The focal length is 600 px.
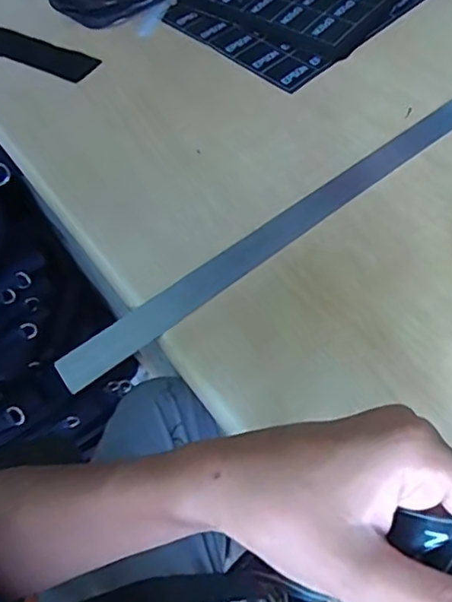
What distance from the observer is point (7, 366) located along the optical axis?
0.842 meters

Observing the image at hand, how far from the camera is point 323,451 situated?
239 millimetres

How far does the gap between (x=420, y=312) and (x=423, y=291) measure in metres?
0.017

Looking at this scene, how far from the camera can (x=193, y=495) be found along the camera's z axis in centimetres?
25.0

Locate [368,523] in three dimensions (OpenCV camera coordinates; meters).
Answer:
(0.052, 0.080, 0.229)

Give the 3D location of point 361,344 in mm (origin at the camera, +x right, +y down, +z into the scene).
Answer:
(91, 28, 405)

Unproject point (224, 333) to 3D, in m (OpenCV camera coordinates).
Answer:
(-0.001, 0.021, 0.424)

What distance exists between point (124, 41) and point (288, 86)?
0.199 meters

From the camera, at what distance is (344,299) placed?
0.419m

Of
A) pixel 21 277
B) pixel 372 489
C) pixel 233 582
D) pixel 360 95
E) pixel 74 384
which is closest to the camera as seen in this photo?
pixel 372 489

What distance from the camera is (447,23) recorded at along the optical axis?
1.881ft

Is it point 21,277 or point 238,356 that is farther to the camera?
point 21,277

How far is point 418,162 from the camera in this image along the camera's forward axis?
47.8 cm

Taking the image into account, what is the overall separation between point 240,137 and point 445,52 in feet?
0.735

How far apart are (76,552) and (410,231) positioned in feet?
0.973

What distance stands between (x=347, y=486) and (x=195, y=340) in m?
0.210

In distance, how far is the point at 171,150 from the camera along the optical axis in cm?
51.4

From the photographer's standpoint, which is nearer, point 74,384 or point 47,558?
point 47,558

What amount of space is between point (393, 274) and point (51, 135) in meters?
0.317

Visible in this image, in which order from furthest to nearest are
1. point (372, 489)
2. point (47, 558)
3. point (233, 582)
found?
point (233, 582), point (47, 558), point (372, 489)

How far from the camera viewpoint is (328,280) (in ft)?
1.398

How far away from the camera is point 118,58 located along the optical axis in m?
0.597
